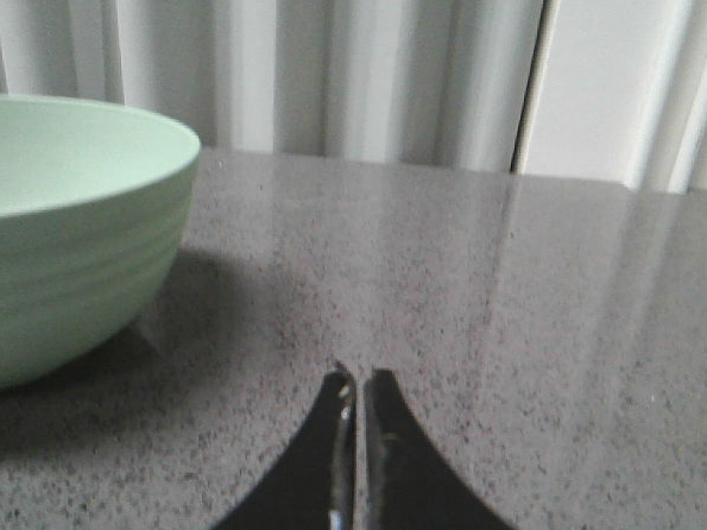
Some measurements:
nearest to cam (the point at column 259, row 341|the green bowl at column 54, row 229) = the green bowl at column 54, row 229
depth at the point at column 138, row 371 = 269mm
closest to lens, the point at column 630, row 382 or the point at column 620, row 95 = the point at column 630, row 382
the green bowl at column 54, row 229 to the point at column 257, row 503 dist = 148mm
